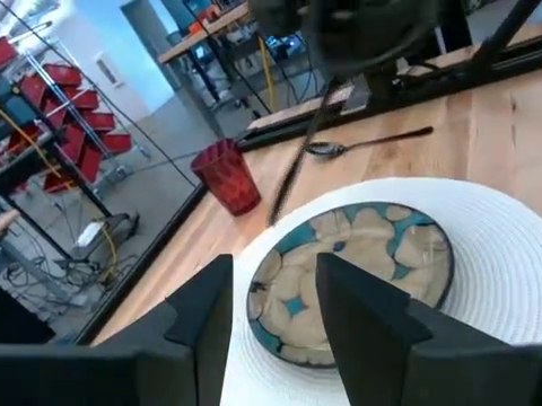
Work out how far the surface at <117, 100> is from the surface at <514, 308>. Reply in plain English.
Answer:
Straight-line distance, the surface at <117, 100> to the surface at <514, 308>: 515.5 centimeters.
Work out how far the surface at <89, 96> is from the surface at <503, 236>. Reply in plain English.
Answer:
Straight-line distance, the surface at <89, 96> to the surface at <503, 236>: 431.7 centimeters.
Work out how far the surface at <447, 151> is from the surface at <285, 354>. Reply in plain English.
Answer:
Straight-line distance, the surface at <447, 151> to the surface at <285, 354>: 34.5 centimeters.
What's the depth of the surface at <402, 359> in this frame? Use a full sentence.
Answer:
The camera's distance to the surface at <402, 359> comes out to 6.2 centimeters.
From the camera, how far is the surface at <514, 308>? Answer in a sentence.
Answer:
In camera coordinates, the surface at <514, 308> has a depth of 30.1 centimeters.
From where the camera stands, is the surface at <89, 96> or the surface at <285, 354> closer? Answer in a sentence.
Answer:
Weighing the surface at <89, 96> against the surface at <285, 354> for camera distance, the nearer is the surface at <285, 354>.
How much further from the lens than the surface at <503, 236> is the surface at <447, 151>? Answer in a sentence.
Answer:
Along the depth axis, the surface at <447, 151> lies beyond the surface at <503, 236> by 14.5 centimeters.
